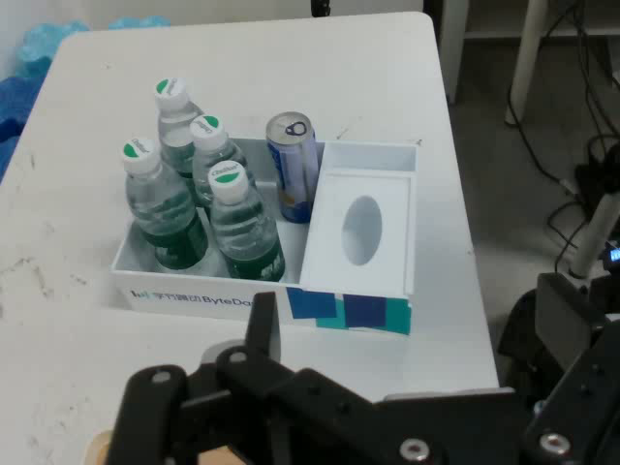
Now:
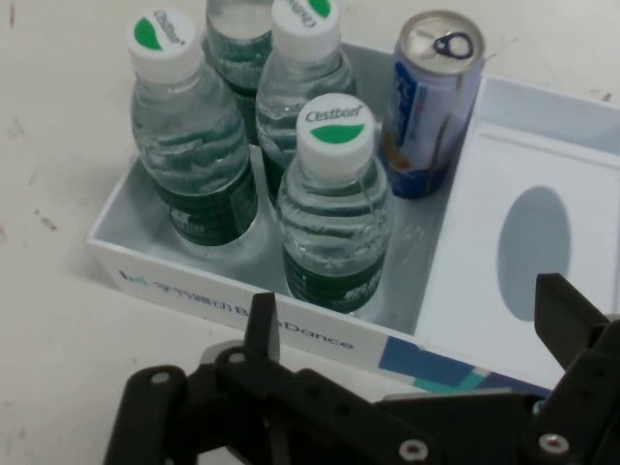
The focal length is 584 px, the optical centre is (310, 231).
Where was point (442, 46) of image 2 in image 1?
[289, 130]
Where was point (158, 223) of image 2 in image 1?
[149, 264]
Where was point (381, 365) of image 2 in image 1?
[294, 316]
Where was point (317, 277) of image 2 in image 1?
[241, 263]
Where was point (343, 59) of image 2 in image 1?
[236, 147]
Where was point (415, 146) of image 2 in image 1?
[292, 188]
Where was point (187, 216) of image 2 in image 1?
[165, 250]
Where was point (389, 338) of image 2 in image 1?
[287, 289]
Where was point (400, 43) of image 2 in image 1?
[267, 133]
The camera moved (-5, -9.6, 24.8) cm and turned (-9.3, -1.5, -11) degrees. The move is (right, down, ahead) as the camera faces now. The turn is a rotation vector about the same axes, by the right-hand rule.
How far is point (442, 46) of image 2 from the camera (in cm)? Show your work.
Match in image 1: (289, 130)
Lens distortion: small
Without the rotation = (289, 130) rotated by (9.3, 1.5, 11) degrees = (334, 28)
Shift in x = 334 - 442 = -108 px
Pixels from centre = 334 - 310 = 24 px
Depth = (focal length * move right - pixels from centre * move ahead) / shift = (584 * (-5) - 24 * 24.8) / (-108) = (-2920 - 595.2) / (-108) = -3515.2 / (-108) = 32.5 cm
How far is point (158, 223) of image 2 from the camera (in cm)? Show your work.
Match in image 1: (149, 264)
Lens distortion: small
Without the rotation = (149, 264) rotated by (9.3, 1.5, 11) degrees = (170, 140)
Shift in y = 140 - 223 = -83 px
Pixels from centre = 140 - 231 = -91 px
Depth = (focal length * move down - pixels from centre * move ahead) / shift = (584 * (-9.6) - (-91) * 24.8) / (-83) = (-5606.4 - (-2256.8)) / (-83) = -3349.6 / (-83) = 40.4 cm
